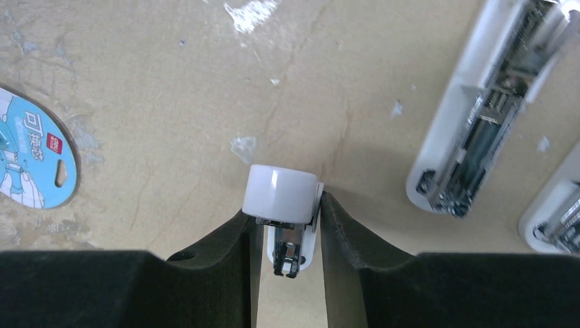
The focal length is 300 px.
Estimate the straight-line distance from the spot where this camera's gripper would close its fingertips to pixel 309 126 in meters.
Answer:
0.041

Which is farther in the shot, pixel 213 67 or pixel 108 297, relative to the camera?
pixel 213 67

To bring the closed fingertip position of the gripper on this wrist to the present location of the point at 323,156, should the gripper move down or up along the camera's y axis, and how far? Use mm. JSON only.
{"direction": "up", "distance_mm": 22}

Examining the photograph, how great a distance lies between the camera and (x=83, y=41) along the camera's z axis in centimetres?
16.8

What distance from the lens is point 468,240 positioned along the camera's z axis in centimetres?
16.4

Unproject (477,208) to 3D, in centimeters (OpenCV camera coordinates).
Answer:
(9.7, 2.1, 15.8)

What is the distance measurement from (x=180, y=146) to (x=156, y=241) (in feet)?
0.248

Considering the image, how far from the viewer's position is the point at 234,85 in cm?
16.1

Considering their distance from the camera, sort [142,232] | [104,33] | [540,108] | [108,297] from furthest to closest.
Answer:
[142,232], [104,33], [540,108], [108,297]

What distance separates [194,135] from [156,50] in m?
0.050

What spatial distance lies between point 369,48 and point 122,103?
0.476 ft

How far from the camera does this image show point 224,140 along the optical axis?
6.79 inches

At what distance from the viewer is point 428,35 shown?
0.447 ft

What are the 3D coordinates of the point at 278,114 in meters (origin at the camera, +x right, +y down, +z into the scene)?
(-0.010, -0.030, 0.161)

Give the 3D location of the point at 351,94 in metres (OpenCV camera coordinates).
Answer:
(0.029, -0.038, 0.151)

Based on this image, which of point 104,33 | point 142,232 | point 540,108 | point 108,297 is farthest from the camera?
point 142,232

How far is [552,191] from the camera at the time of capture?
14.2 cm

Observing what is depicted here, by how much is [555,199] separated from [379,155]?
8.4 centimetres

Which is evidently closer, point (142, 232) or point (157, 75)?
point (157, 75)

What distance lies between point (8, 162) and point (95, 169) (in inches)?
2.70

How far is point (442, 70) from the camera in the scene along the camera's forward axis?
140 mm

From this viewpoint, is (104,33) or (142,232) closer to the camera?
(104,33)

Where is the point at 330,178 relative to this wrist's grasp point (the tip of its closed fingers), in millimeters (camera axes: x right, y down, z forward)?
(21, -10, 18)

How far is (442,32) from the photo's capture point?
0.442 feet

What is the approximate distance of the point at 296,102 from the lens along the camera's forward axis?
158 mm

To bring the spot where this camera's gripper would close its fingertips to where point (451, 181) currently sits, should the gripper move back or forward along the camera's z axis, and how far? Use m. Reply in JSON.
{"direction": "back", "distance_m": 0.024}

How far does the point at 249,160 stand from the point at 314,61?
0.216ft
